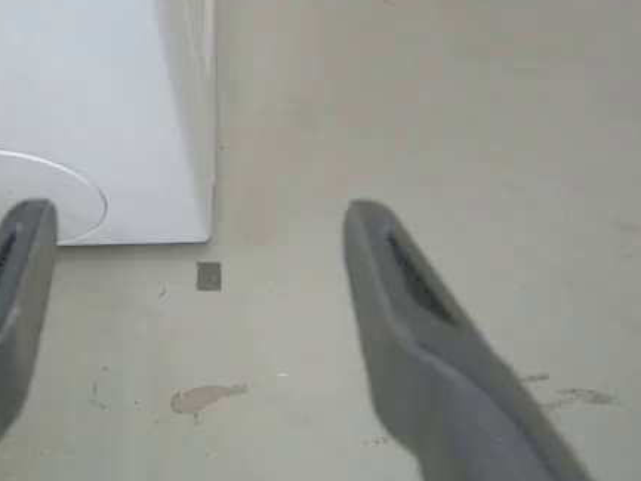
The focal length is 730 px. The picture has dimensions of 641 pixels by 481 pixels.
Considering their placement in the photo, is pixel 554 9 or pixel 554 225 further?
pixel 554 9

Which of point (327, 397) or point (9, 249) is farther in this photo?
point (327, 397)

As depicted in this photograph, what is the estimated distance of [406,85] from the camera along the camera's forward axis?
56.1 cm

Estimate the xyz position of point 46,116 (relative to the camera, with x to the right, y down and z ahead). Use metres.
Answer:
(-0.129, -0.058, 0.324)

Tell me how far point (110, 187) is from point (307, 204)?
16.4cm

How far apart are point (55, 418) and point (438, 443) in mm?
401

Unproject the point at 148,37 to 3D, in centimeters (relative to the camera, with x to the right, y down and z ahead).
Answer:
(-7.0, -8.3, 28.5)

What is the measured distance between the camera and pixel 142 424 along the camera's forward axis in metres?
0.437

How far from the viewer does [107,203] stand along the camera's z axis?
404 millimetres

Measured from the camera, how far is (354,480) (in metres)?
0.431

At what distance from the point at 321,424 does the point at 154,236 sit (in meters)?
0.150

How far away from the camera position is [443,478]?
0.084m

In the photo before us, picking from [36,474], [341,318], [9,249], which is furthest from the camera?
[341,318]

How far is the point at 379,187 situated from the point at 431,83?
100mm

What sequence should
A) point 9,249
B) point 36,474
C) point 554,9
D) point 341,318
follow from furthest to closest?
point 554,9 > point 341,318 > point 36,474 > point 9,249

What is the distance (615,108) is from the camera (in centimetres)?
55.4

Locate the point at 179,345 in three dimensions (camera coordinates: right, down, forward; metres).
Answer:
(-0.090, 0.067, 0.460)

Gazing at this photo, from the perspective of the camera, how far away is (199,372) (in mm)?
454

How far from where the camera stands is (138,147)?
1.160 ft

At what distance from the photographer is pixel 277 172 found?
52.3cm

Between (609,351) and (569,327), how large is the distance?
25 mm

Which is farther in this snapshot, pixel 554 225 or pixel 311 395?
pixel 554 225

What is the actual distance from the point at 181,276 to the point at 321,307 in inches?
3.72
